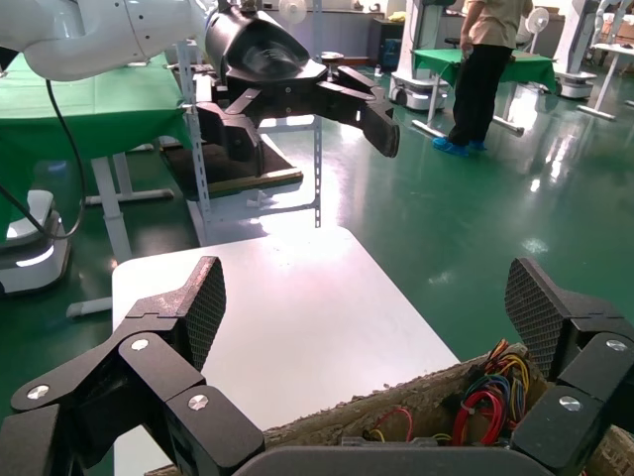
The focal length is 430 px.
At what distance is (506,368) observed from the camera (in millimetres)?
403

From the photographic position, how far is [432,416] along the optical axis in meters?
0.424

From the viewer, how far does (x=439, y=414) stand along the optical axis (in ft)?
1.395

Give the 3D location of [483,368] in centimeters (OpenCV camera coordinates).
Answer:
(16.3, 12.7, 41.3)

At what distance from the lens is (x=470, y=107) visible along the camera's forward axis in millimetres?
3283

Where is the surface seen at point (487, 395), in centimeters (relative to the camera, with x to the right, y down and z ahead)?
(15.6, 14.4, 38.5)

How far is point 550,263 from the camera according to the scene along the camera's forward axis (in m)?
2.180

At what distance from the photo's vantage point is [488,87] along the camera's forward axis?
3199 mm

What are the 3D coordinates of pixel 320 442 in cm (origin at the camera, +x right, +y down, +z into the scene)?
(0.3, 18.0, 37.7)

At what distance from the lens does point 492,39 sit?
3005 millimetres

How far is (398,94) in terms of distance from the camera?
4582 millimetres

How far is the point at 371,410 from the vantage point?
0.390m
